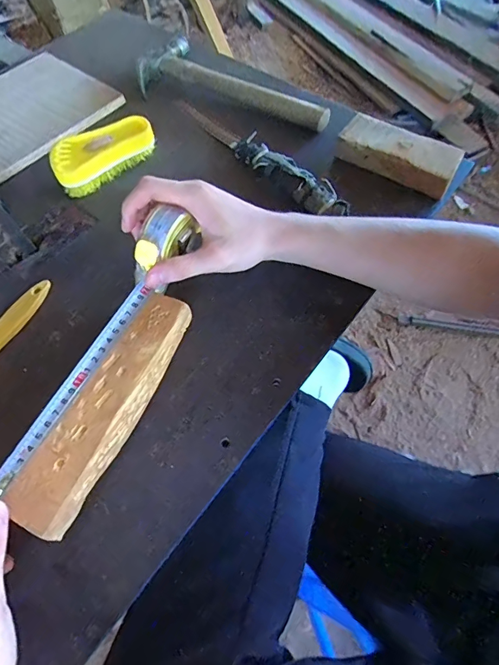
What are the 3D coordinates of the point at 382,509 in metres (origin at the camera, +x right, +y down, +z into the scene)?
(0.160, 0.212, 0.495)

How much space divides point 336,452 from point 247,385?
0.236m

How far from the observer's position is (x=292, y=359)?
38.5 centimetres

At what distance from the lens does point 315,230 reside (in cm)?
37.7

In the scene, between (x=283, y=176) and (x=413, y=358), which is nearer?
(x=283, y=176)

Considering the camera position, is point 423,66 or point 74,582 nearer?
point 74,582

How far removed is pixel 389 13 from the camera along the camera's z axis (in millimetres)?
1674

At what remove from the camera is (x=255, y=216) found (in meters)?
0.374

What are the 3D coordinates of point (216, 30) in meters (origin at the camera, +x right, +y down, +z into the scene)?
(-0.095, -0.870, 1.189)

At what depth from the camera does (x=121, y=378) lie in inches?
12.84

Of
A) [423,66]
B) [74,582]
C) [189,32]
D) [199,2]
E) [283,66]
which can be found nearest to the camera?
[74,582]

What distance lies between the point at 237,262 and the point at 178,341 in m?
0.088

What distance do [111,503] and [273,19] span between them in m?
2.256

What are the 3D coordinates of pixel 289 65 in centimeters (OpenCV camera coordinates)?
(17.6, -117.9, 181.9)

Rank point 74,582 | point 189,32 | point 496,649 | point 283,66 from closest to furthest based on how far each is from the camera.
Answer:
point 74,582 → point 496,649 → point 189,32 → point 283,66

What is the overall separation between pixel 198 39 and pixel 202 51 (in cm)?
5.9

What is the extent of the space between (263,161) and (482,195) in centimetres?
123.2

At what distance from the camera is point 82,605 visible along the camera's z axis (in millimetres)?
294

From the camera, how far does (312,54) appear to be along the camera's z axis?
181.6cm

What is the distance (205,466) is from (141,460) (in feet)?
0.174

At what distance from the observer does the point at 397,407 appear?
3.680ft

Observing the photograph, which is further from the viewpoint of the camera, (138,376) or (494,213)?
(494,213)

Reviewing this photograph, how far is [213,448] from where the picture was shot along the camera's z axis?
345 mm
